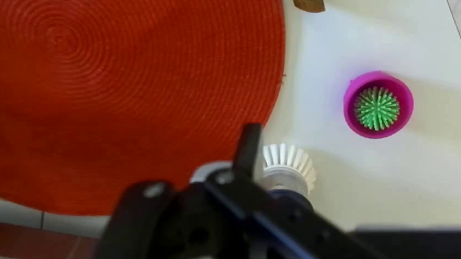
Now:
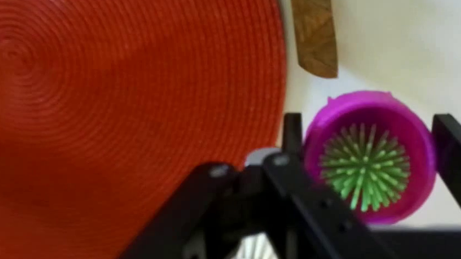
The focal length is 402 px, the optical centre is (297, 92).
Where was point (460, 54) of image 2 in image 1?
out of view
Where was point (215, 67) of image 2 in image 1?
[227, 21]
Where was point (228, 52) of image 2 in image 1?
[236, 7]
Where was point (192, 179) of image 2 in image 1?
on the gripper
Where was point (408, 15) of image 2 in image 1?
out of view
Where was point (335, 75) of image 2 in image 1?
[322, 9]
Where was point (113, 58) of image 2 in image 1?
[144, 28]
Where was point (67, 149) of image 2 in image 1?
[117, 109]
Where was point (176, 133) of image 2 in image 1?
[204, 79]
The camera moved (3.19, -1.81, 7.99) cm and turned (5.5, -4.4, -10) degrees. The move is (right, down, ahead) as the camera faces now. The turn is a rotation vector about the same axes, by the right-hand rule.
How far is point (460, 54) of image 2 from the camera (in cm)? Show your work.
Same point in image 1: out of view, so can't triangulate
Depth ≈ 26.2 cm
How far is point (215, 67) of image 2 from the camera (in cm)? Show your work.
Same point in image 1: (227, 21)
Lens distortion: small
Without the rotation = (227, 21) rotated by (-5.5, 4.4, 10) degrees = (269, 52)
Parallax in x = 269 - 215 = 54 px
Pixels from centre = 269 - 297 = -28 px
Depth = (focal length × move right - pixels from centre × move ahead) / parallax = (402 × 3.19 - (-28) × 7.99) / 54 = (1282.38 - (-223.72)) / 54 = 1506.1 / 54 = 27.9 cm
